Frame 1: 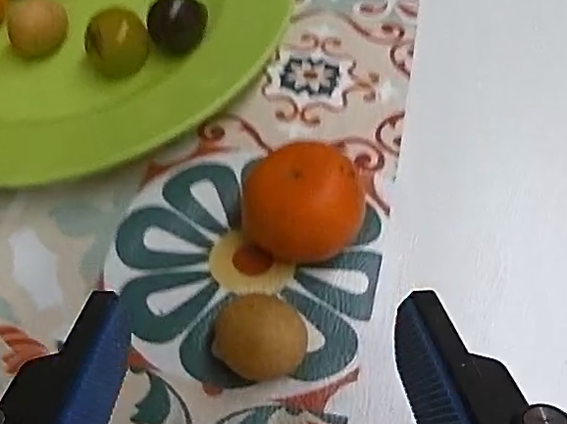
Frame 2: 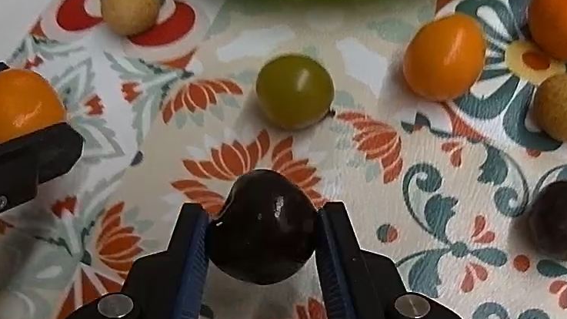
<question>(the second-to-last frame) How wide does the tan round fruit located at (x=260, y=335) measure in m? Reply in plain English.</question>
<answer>The estimated width of the tan round fruit located at (x=260, y=335) is 0.028 m.</answer>
